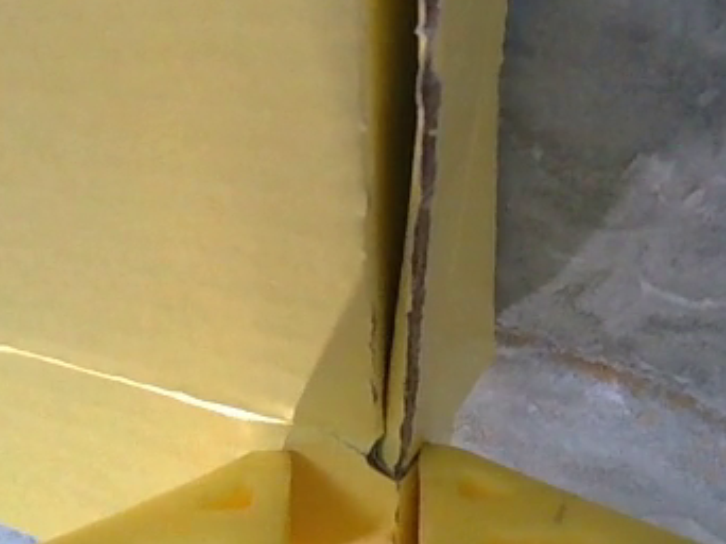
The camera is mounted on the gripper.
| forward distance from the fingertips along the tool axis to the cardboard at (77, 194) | 0.02 m |
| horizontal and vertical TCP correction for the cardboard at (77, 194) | Left: 0.03 m, up: 0.03 m |
